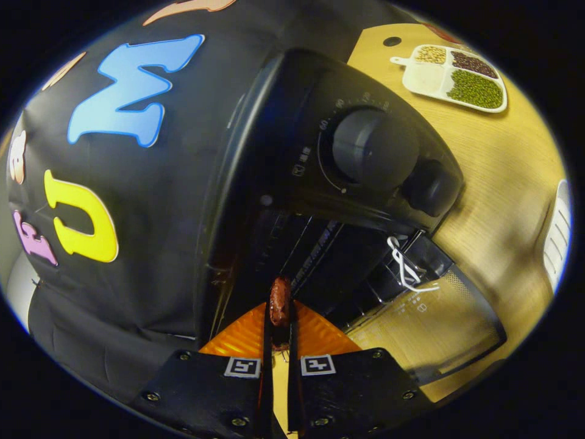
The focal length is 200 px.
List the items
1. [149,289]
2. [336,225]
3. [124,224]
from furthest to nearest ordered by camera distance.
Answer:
[149,289], [124,224], [336,225]

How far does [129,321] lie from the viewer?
47.6 cm

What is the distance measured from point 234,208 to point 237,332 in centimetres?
7.6

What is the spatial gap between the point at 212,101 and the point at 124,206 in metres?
0.324

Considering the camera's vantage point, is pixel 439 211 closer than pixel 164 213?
Yes

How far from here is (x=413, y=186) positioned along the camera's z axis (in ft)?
0.310

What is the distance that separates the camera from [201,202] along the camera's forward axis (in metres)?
0.379

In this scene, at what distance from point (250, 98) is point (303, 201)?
53 mm

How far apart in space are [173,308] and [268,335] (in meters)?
0.658

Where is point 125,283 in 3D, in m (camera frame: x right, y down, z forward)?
(-0.536, 0.237, 0.425)

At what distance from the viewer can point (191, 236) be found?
0.416m

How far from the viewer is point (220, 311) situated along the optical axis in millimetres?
119

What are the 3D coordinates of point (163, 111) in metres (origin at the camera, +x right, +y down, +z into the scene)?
(-0.247, -0.248, 0.264)

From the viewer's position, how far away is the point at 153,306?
491 millimetres

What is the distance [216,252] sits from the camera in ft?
0.284

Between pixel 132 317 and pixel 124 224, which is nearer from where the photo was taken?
pixel 124 224

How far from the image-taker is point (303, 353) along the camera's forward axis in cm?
6.8

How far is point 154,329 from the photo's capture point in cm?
54.0

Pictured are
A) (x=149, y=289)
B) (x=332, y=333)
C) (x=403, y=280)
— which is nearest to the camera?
(x=332, y=333)

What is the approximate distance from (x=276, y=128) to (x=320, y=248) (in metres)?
0.190

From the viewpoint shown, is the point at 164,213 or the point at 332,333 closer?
the point at 332,333

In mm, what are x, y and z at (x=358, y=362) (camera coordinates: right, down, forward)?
(28, 64, 54)

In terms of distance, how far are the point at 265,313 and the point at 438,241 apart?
6.70 inches
